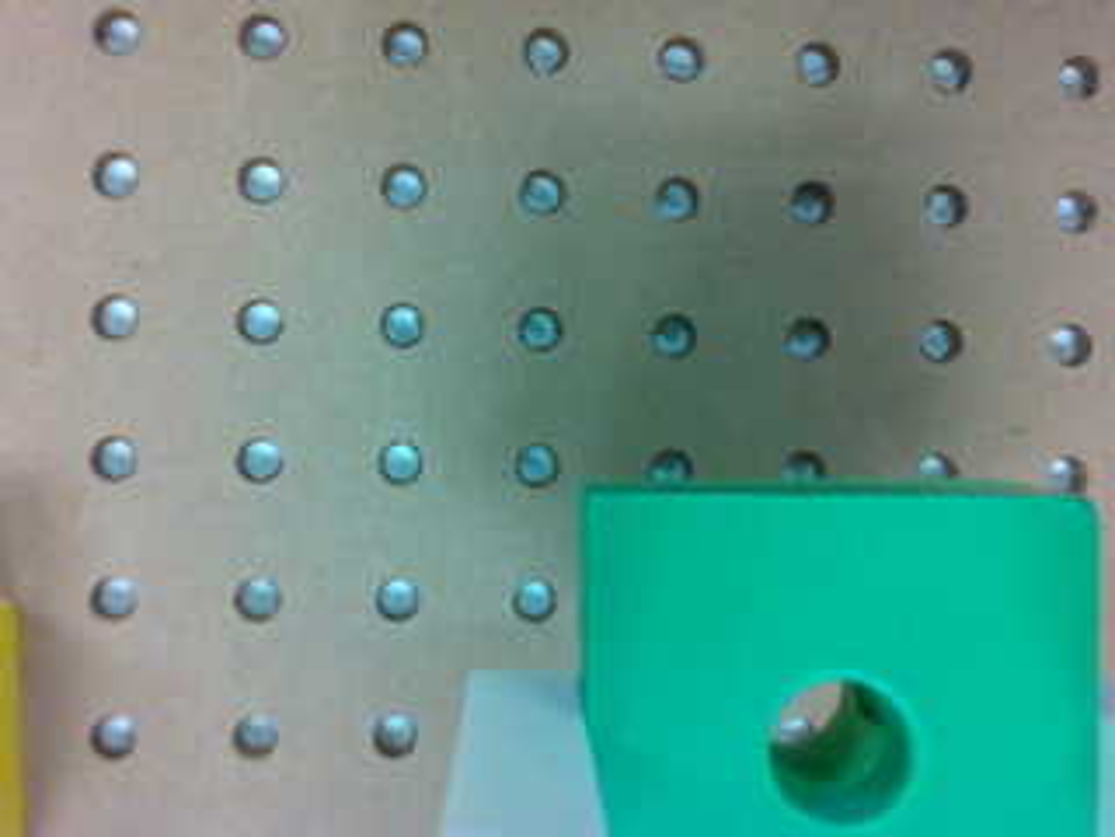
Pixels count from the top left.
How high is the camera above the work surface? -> 0.198 metres
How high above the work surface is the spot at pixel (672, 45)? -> 0.000 metres
